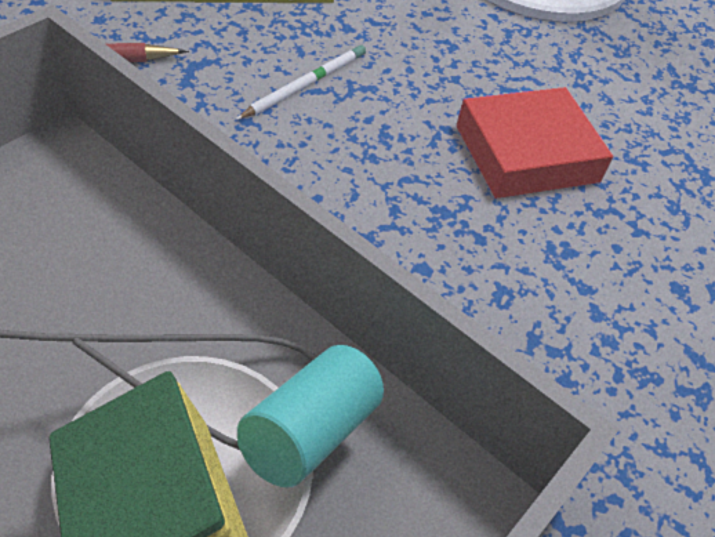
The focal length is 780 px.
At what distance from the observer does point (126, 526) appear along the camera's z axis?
0.27 metres

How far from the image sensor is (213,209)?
458 millimetres

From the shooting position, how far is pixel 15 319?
417mm

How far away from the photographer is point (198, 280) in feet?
1.46

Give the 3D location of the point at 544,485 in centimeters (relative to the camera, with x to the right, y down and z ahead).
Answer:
(9.2, 10.6, 38.0)

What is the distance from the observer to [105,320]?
42.2 centimetres

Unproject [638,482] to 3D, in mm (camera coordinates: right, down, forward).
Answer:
(145, 110, 400)

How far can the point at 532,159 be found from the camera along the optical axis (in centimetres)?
50.7

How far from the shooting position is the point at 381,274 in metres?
0.37

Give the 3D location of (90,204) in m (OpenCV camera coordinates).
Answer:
(-0.162, -0.038, 0.472)

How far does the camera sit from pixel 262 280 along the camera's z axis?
0.45 meters

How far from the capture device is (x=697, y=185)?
54.8 cm
